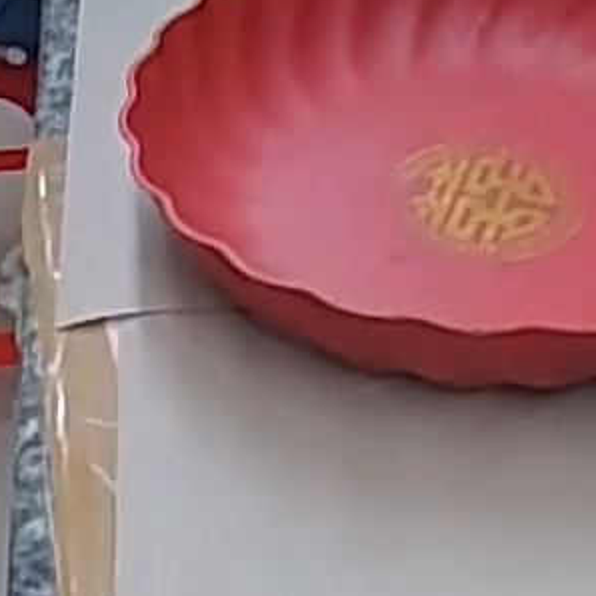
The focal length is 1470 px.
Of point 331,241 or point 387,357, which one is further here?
point 331,241

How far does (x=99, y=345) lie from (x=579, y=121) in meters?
0.217

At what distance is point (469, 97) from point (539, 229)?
0.082m

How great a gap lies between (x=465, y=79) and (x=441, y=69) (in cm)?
1.1

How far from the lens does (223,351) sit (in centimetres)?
47.8

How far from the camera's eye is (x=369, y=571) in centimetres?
41.1

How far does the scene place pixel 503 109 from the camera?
58.5 cm

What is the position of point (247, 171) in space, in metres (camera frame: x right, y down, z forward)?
(-0.019, -0.047, 0.540)

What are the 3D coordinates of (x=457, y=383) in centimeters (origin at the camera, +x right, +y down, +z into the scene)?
(4.6, 2.5, 44.0)

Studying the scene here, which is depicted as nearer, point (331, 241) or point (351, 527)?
point (351, 527)

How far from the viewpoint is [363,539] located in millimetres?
419

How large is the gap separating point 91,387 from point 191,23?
163 millimetres

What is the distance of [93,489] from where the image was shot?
0.435m

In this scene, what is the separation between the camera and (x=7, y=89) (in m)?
1.270

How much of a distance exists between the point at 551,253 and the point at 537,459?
94mm

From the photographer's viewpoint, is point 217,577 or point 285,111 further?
point 285,111

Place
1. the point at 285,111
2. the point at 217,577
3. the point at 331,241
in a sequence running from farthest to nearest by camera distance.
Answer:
1. the point at 285,111
2. the point at 331,241
3. the point at 217,577

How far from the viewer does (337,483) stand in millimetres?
434

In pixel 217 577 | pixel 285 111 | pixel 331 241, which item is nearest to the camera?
pixel 217 577

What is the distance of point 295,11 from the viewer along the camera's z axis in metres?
0.586

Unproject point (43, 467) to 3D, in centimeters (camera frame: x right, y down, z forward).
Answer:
(-7.7, 5.1, 44.9)

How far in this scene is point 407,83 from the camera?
1.918 ft

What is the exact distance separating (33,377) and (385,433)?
11.6cm
